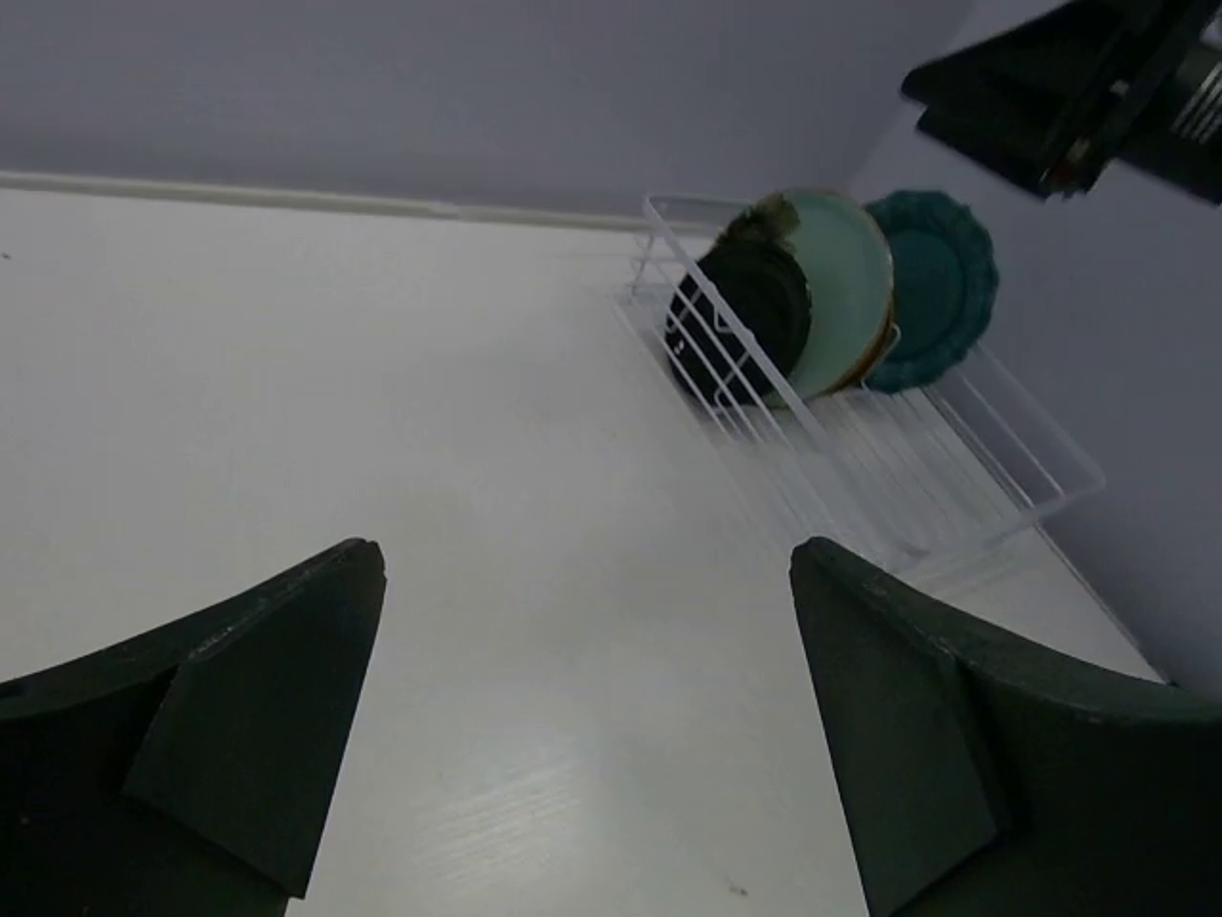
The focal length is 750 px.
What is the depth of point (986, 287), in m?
0.692
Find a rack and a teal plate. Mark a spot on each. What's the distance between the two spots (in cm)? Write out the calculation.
Rack: pixel (919, 478), depth ≈ 76.1 cm
Teal plate: pixel (948, 277), depth ≈ 72.8 cm
Offset in the image plane ≈ 19.7 cm
Depth offset = 76.1 - 72.8 = 3.3 cm
Total distance = √(offset in the image plane² + depth offset²) = √(19.7² + 3.3²) = 20.0 cm
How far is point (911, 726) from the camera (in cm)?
9.3
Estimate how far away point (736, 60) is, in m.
0.775
